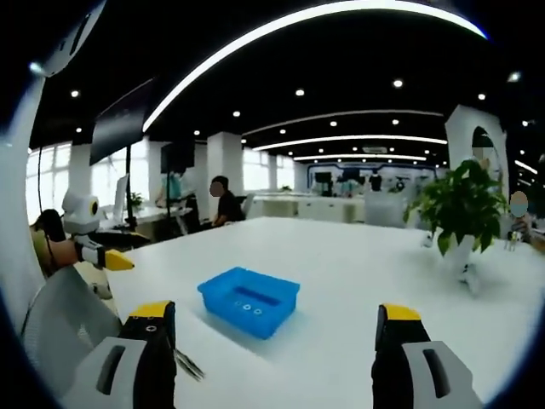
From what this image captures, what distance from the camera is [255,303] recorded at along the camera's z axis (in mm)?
337

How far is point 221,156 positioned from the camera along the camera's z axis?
3.885 meters

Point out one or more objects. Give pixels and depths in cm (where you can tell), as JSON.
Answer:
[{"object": "tweezers", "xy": [189, 366]}, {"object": "container", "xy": [249, 300], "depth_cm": 34.8}]

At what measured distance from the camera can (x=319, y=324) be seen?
271mm

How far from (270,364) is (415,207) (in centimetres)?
60.0

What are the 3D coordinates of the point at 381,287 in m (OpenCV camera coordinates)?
(0.258, 0.168, 0.357)

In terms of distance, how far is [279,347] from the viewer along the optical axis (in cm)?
22.3

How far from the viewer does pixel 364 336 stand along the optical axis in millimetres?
222

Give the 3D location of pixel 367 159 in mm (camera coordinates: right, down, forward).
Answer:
(2711, -1721, 4588)

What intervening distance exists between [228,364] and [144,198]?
4466 millimetres

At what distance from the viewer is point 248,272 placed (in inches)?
14.97

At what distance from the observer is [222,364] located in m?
0.183

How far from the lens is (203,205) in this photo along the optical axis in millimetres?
4507

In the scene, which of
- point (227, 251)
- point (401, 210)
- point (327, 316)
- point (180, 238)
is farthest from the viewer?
point (401, 210)

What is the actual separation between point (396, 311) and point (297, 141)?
17.404 feet

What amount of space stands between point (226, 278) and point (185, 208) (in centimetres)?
228.9

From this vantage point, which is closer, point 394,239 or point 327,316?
point 327,316

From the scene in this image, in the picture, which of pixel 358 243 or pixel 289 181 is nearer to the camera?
pixel 358 243
